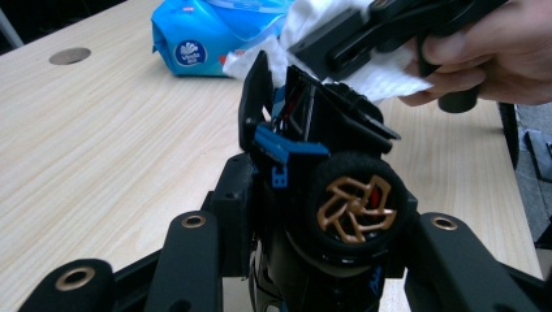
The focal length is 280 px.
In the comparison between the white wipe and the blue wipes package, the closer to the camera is the white wipe.
